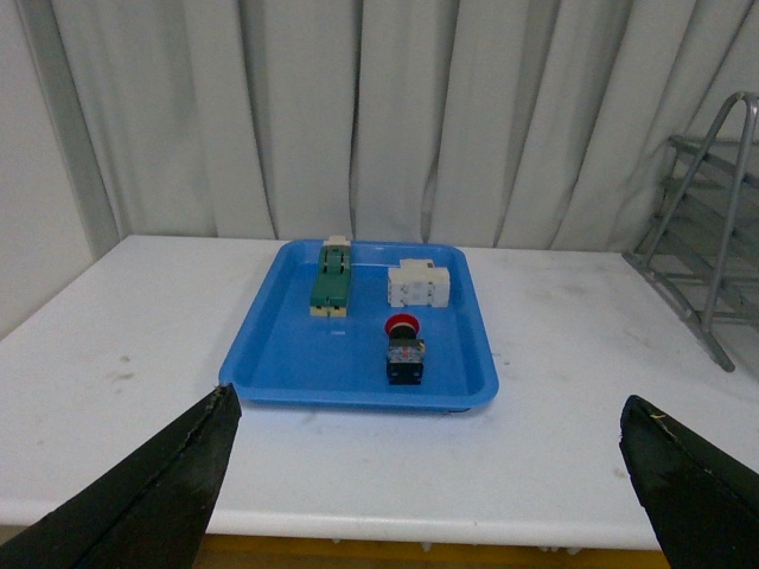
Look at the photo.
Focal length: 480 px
Is the button at x=404, y=349 positioned less than 22 centimetres from the arm's fingertips? Return a boolean.
False

